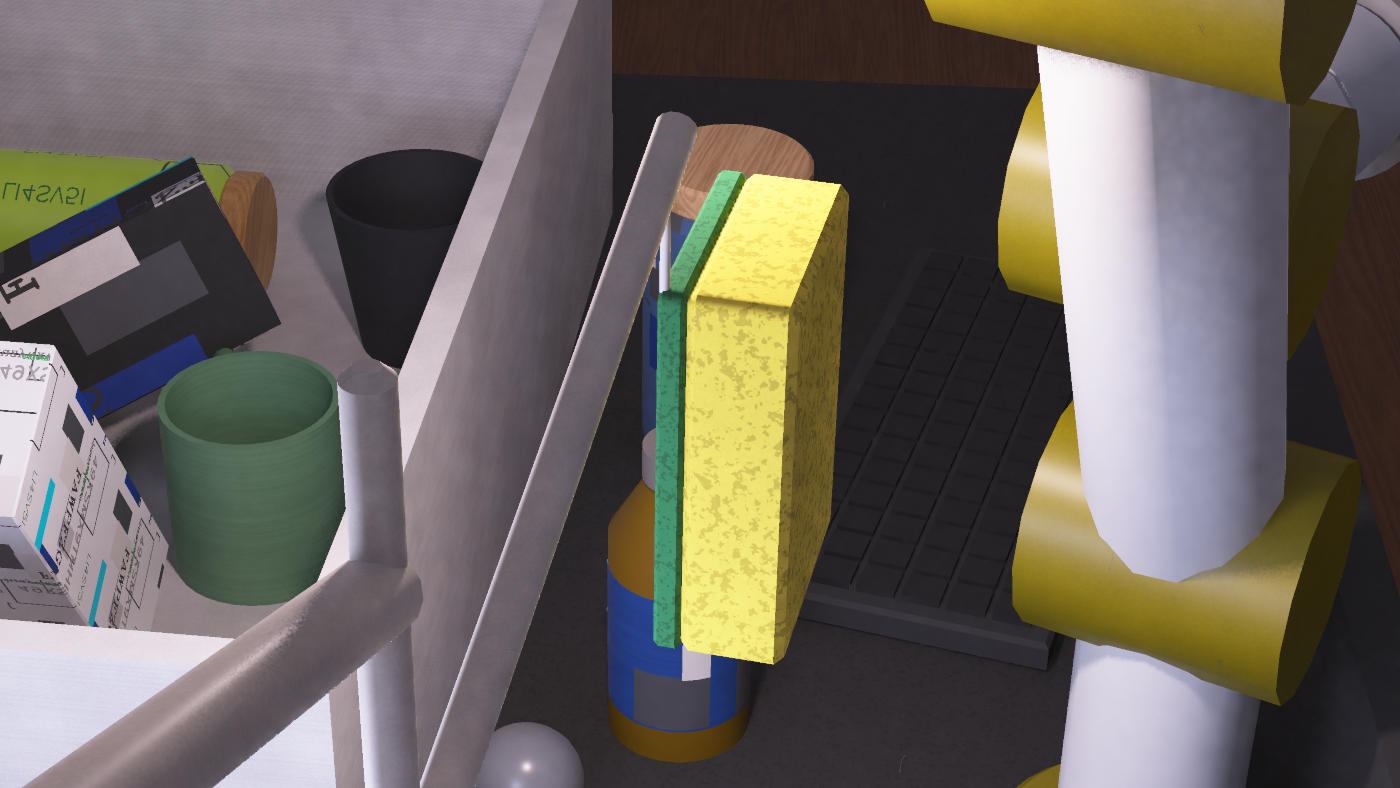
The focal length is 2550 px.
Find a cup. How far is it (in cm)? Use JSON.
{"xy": [396, 257], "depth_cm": 115.8}
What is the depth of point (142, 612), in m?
0.991
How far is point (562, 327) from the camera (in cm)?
118.5
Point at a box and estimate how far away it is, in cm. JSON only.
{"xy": [135, 288], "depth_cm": 109.0}
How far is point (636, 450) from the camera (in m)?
1.154
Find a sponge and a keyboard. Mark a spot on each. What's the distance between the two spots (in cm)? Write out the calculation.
Sponge: pixel (747, 413), depth ~ 52.7 cm
Keyboard: pixel (942, 462), depth ~ 112.0 cm
Difference in the image plane ~ 10.0 cm
Depth difference = 112.0 - 52.7 = 59.3 cm
Distance = sqrt(difference in the image plane**2 + depth difference**2) = sqrt(10.0**2 + 59.3**2) = 60.1 cm
